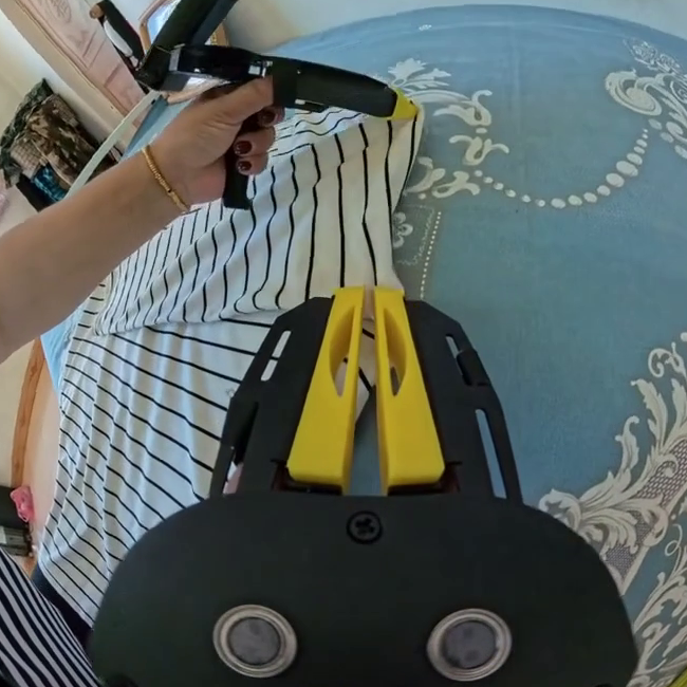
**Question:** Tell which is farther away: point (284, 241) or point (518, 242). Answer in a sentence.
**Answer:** Point (284, 241), it's more distant.

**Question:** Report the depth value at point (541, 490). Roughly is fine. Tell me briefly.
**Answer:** Estimated at 15 cm.

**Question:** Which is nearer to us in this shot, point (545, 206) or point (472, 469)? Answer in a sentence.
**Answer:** Point (472, 469) is closest.

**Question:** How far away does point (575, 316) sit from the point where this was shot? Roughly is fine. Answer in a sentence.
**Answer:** It's 17 cm away.

